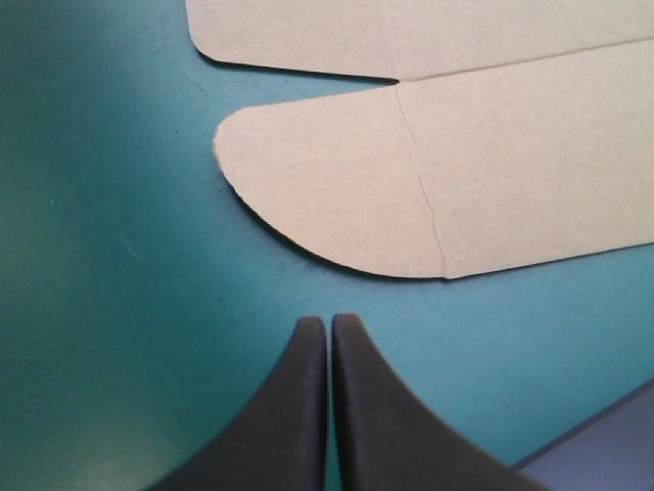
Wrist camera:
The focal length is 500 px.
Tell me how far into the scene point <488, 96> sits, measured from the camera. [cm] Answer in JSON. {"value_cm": 24.3}
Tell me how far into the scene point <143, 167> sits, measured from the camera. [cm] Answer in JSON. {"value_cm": 23.6}
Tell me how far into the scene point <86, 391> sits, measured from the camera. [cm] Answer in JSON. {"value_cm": 20.7}
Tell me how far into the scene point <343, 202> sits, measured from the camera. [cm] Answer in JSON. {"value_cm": 22.8}
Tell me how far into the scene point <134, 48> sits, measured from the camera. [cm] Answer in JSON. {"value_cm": 25.5}
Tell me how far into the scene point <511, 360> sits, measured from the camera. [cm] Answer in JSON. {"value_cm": 20.7}
